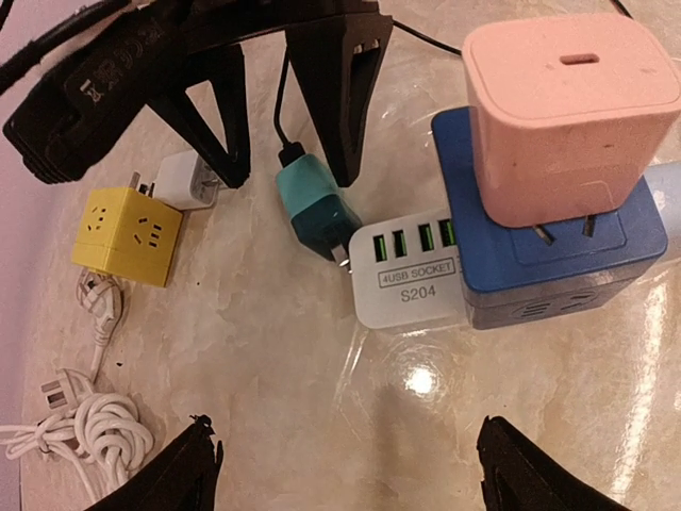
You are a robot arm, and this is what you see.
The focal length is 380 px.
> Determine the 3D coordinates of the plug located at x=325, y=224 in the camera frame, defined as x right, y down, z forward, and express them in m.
[-0.008, -0.015, 0.175]
